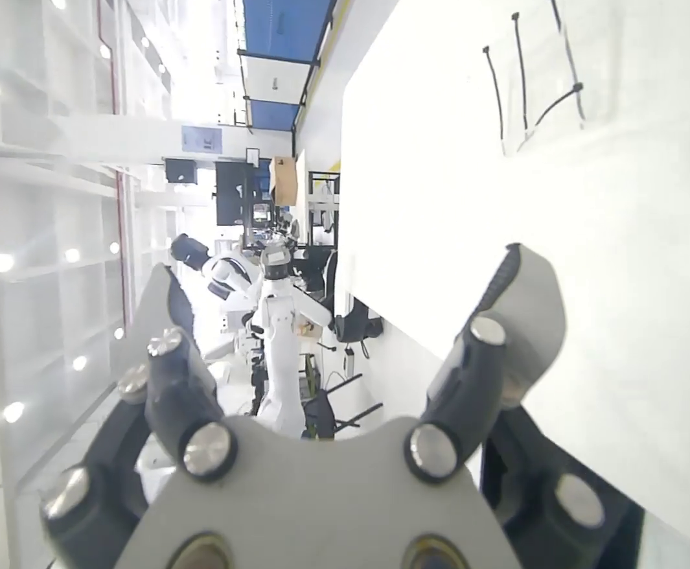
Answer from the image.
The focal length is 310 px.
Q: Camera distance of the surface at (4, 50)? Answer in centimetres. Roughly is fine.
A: Roughly 290 centimetres.
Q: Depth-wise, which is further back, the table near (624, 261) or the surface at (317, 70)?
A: The surface at (317, 70), I'd say.
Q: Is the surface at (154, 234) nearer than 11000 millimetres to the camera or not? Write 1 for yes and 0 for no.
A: 1
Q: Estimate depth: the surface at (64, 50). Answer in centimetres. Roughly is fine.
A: Looks like 364 centimetres.
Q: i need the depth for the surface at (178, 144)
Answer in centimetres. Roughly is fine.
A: 443 centimetres from the camera.
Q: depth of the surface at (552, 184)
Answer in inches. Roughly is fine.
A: Its depth is about 10 inches.
